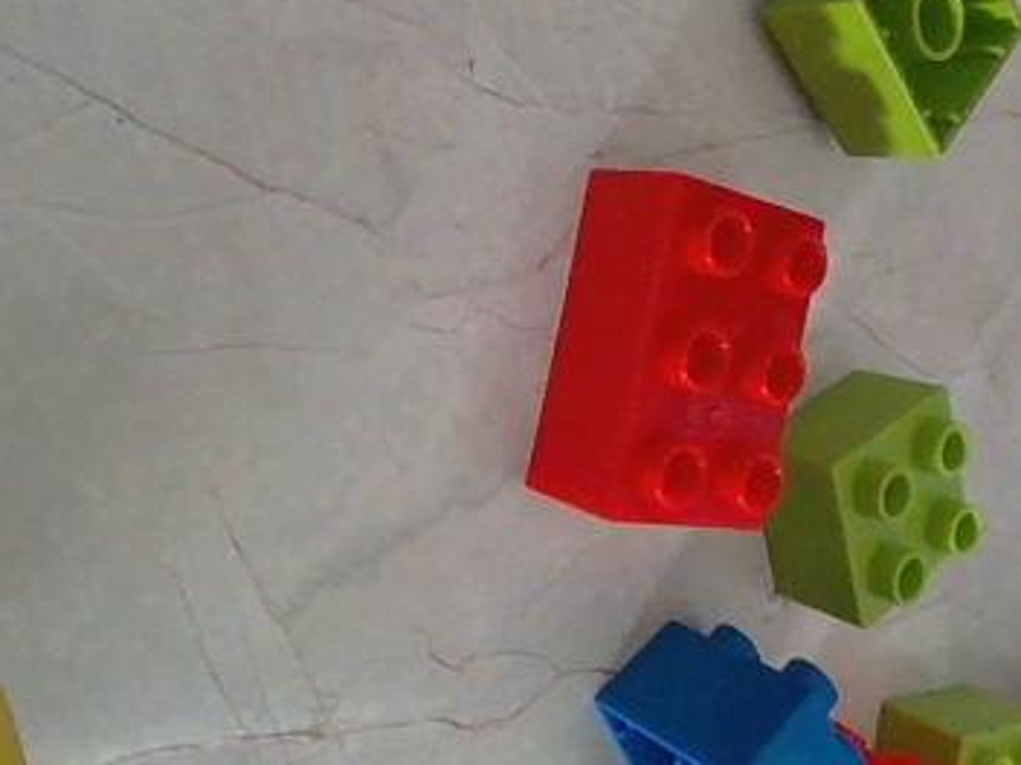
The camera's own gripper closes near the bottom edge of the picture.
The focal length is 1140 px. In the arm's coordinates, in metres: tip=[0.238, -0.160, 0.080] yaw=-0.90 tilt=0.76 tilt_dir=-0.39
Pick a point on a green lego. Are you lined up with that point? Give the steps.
Green lego: at (894, 21)
Where the gripper would land if it went straight down: (256, 550)
Error right in the picture ≈ 0.096 m
Error up in the picture ≈ 0.069 m
Picture right, in the arm's axes = (cos(yaw), sin(yaw)) = (cos(-0.90), sin(-0.90)) = (0.622, -0.783)
Picture up, in the arm's axes = (-sin(yaw), cos(yaw)) = (0.783, 0.622)
Move = error right * picture right + error up * picture up = 0.096 * (0.622, -0.783) + 0.069 * (0.783, 0.622) = (0.114, -0.032) m
Goal = tip + move = (0.238, -0.160) + (0.114, -0.032) = (0.352, -0.192) m
Distance to move = sqrt(0.114^2 + (-0.032)^2) = 0.118 m
Lined up (within 0.02 m)? 0.118 >= 0.02, so no
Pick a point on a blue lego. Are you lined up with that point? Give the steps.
Blue lego: at (732, 746)
Where the gripper would land if it went straight down: (256, 550)
Error right in the picture ≈ 0.058 m
Error up in the picture ≈ -0.035 m
Picture right, in the arm's axes = (cos(yaw), sin(yaw)) = (cos(-0.90), sin(-0.90)) = (0.622, -0.783)
Picture up, in the arm's axes = (-sin(yaw), cos(yaw)) = (0.783, 0.622)
Move = error right * picture right + error up * picture up = 0.058 * (0.622, -0.783) + (-0.035) * (0.783, 0.622) = (0.009, -0.067) m
Goal = tip + move = (0.238, -0.160) + (0.009, -0.067) = (0.247, -0.227) m
Distance to move = sqrt(0.009^2 + (-0.067)^2) = 0.068 m
Lined up (within 0.02 m)? 0.068 >= 0.02, so no
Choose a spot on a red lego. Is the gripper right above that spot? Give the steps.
Red lego: at (694, 276)
Where the gripper would land if it went straight down: (256, 550)
Error right in the picture ≈ 0.055 m
Error up in the picture ≈ 0.032 m
Picture right, in the arm's axes = (cos(yaw), sin(yaw)) = (cos(-0.90), sin(-0.90)) = (0.622, -0.783)
Picture up, in the arm's axes = (-sin(yaw), cos(yaw)) = (0.783, 0.622)
Move = error right * picture right + error up * picture up = 0.055 * (0.622, -0.783) + 0.032 * (0.783, 0.622) = (0.059, -0.023) m
Goal = tip + move = (0.238, -0.160) + (0.059, -0.023) = (0.297, -0.183) m
Distance to move = sqrt(0.059^2 + (-0.023)^2) = 0.063 m
Lined up (within 0.02 m)? 0.063 >= 0.02, so no
